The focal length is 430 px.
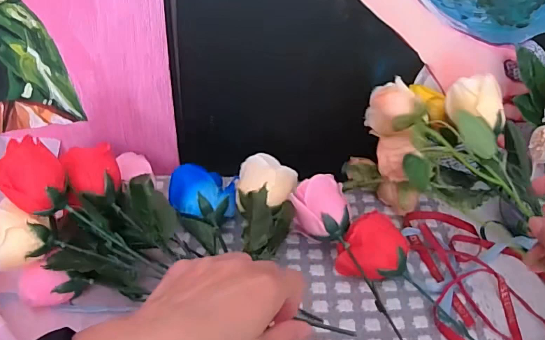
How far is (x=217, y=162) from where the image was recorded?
0.45 m

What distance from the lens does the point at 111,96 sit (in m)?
0.41

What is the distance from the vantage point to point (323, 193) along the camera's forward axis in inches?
14.31

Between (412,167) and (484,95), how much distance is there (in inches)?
3.69

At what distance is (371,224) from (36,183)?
26.3 centimetres

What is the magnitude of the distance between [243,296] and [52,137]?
0.33 m

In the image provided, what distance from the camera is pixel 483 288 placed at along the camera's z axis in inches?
13.79

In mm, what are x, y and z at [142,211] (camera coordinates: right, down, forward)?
(-93, 29, 300)

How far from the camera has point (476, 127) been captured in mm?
303

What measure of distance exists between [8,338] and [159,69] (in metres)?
0.28

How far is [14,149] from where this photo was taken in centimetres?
27.2

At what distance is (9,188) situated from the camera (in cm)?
27.1

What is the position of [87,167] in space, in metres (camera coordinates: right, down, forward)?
(-0.144, -0.003, 0.315)

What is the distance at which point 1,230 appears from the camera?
27.7 centimetres

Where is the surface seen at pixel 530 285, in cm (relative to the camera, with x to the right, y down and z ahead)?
(25.0, 10.7, 35.0)

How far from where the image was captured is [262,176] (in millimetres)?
372
